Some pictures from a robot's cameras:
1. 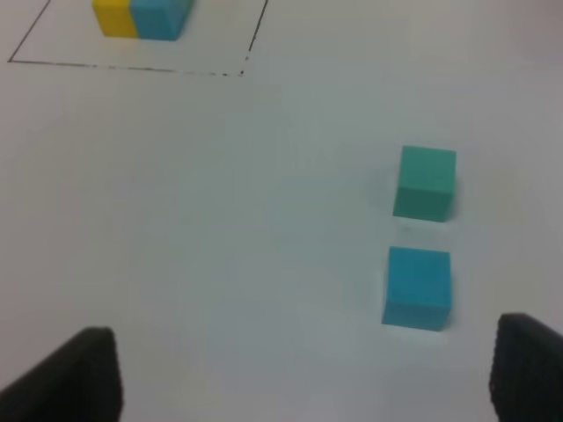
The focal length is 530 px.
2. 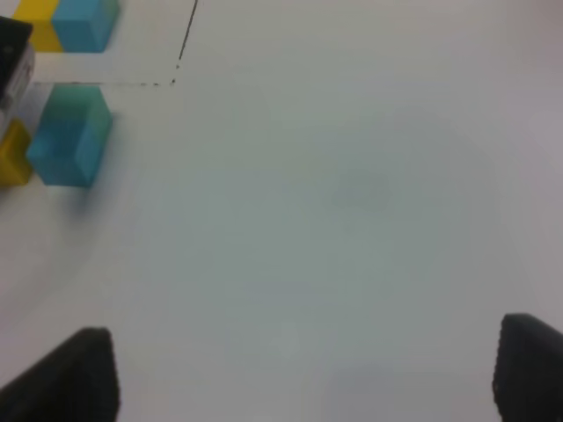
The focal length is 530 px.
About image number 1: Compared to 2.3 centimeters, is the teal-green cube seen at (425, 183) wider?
yes
